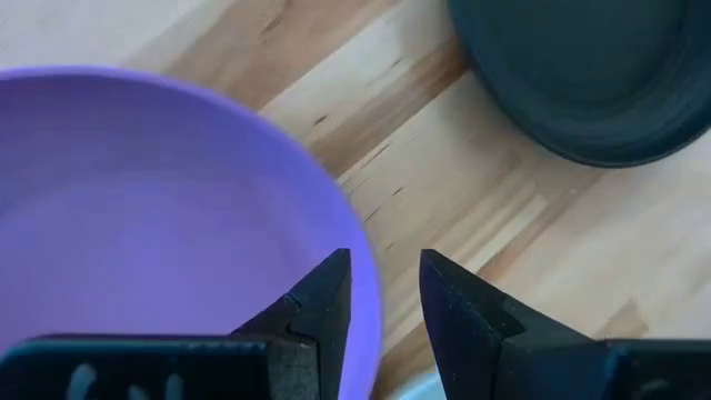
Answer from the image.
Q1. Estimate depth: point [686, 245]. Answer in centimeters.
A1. 24.1 cm

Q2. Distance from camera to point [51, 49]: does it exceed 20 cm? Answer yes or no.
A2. No

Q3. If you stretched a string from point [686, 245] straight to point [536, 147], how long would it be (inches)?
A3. 5.8 in

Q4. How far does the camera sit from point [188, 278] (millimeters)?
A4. 153 mm

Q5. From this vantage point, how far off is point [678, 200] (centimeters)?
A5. 23.2 cm

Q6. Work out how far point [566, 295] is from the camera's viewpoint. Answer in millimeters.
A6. 218 mm

